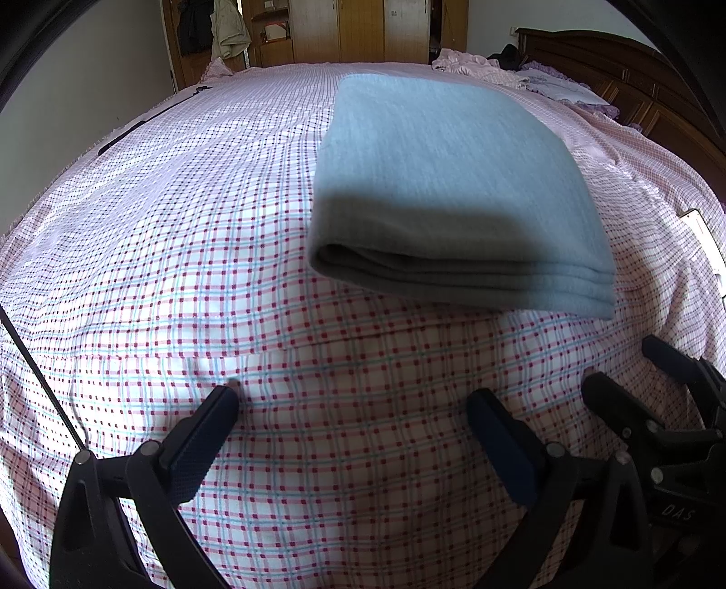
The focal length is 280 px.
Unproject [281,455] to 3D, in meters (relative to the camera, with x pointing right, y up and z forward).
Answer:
(-0.027, -0.057, 0.095)

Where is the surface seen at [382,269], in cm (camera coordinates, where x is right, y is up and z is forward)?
(1.1, 1.4, 9.8)

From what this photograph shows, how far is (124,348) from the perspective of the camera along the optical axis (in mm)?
104

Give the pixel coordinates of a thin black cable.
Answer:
[41, 376]

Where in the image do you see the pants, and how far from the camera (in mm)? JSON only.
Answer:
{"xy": [448, 181], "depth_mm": 103}

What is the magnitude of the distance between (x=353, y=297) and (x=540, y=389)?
98 millimetres

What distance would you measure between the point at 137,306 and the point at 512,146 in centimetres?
22.6

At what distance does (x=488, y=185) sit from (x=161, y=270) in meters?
0.17

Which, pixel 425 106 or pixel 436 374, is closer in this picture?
pixel 436 374

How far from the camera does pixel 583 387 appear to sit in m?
0.10

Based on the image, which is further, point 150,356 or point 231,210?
point 231,210

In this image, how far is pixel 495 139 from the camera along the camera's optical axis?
125 millimetres

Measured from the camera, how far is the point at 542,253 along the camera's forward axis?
9.1 cm

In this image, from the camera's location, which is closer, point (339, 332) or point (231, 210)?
point (339, 332)

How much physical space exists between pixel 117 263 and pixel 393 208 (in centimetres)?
16.0

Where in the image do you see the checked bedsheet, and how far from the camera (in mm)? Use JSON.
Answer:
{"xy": [181, 253], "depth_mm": 127}

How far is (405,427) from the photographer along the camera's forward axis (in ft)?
0.33

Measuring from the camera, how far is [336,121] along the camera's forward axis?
0.411 feet

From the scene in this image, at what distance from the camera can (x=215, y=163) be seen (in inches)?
7.16

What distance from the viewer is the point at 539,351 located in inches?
4.35
